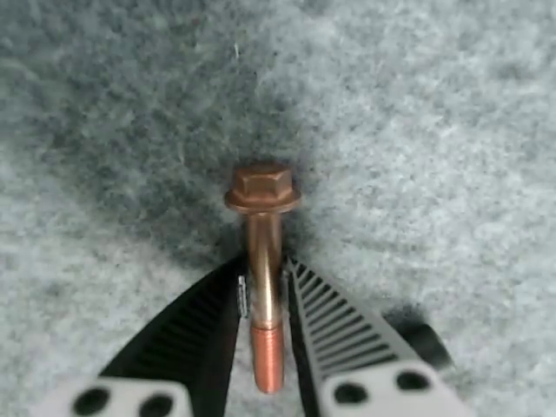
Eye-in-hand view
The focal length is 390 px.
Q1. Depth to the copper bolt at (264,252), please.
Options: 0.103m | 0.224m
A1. 0.103m

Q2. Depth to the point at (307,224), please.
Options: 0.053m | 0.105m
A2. 0.105m

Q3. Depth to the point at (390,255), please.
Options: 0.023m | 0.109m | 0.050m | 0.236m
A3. 0.109m

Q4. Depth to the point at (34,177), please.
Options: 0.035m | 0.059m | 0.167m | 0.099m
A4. 0.099m

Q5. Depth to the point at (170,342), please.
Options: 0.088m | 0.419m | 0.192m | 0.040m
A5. 0.088m

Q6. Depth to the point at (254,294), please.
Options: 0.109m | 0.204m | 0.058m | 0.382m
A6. 0.109m

